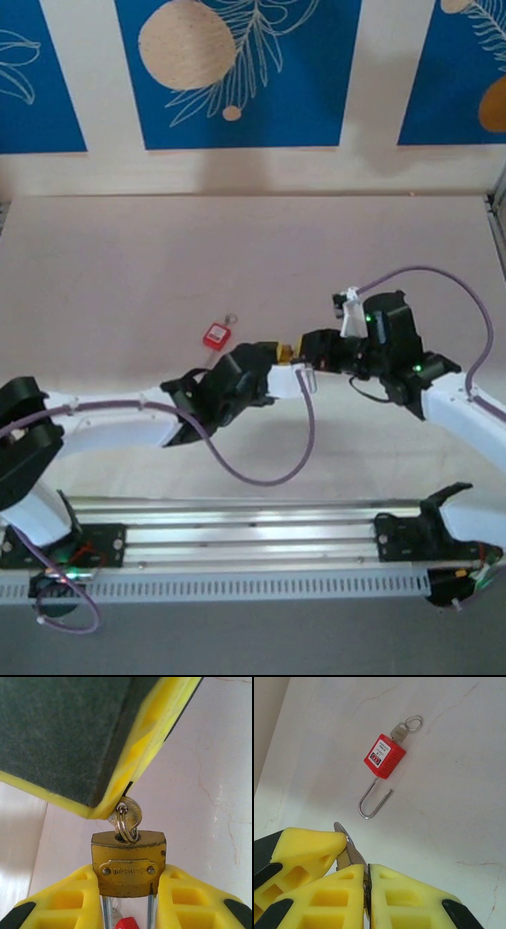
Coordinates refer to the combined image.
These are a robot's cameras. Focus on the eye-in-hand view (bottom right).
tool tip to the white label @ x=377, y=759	8.1 inches
